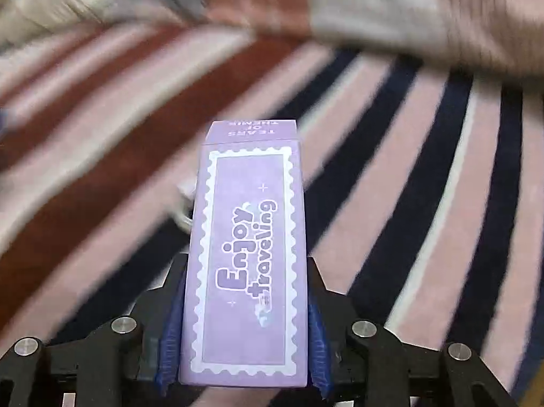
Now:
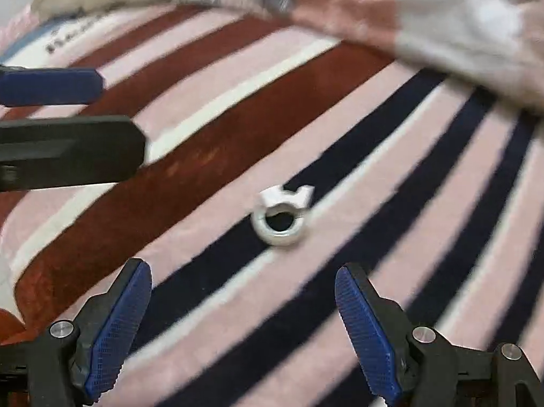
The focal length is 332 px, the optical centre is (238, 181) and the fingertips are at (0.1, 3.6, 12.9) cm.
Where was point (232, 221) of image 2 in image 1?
[153, 220]
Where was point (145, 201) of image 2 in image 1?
[70, 214]
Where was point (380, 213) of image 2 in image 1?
[313, 188]
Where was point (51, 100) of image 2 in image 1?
out of view
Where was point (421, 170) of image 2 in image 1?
[352, 141]
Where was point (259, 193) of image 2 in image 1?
[179, 189]
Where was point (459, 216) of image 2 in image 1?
[402, 178]
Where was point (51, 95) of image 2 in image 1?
out of view
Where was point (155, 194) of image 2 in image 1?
[79, 206]
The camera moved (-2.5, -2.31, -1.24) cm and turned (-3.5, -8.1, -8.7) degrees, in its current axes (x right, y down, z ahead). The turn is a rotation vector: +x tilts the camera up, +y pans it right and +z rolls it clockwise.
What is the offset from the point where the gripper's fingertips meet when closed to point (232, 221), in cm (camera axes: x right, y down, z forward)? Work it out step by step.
Same point in image 1: (153, 220)
Lens distortion: small
Corrected for the turn = (153, 220) rotated by (3.5, 8.1, 8.7) degrees = (198, 189)
Parallax in x = 198 − 232 = -34 px
Pixels from centre = 198 − 238 = -40 px
Depth = (focal length × move right − pixels from centre × move ahead) ÷ parallax = (332 × (-2.5) − (-40) × (-1.24)) ÷ (-34) = (-830 − 49.6) ÷ (-34) = -879.6 ÷ (-34) = 25.9 cm
Right of the camera = (x − centre x) × depth ÷ focal length = (232 − 238) × 25.9 ÷ 332 = -0.5 cm
Down from the camera = (y − centre y) × depth ÷ focal length = (221 − 181) × 25.9 ÷ 332 = 3.1 cm
Offset = (right, down, depth) − fingertips = (-0.5, 3.1, 25.9) − (0.1, 3.6, 12.9) = (-0.6, -0.5, 13.0) cm
Between the fingers? no
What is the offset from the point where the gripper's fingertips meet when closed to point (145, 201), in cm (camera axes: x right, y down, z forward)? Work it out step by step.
Same point in image 1: (70, 214)
Lens distortion: large, but it has little effect on this depth
Corrected for the turn = (70, 214) rotated by (3.5, 8.1, 8.7) degrees = (124, 172)
Parallax in y = 172 − 201 = -29 px
Pixels from centre = 172 − 181 = -9 px
Depth = (focal length × move down − pixels from centre × move ahead) ÷ parallax = (332 × (-2.31) − (-9) × (-1.24)) ÷ (-29) = (-766.92 − 11.16) ÷ (-29) = -778.08 ÷ (-29) = 26.8 cm
Right of the camera ≈ -7.8 cm
Down from the camera ≈ 1.6 cm
Offset = (right, down, depth) − fingertips = (-7.8, 1.6, 26.8) − (0.1, 3.6, 12.9) = (-7.9, -2.0, 13.9) cm
Between the fingers? no
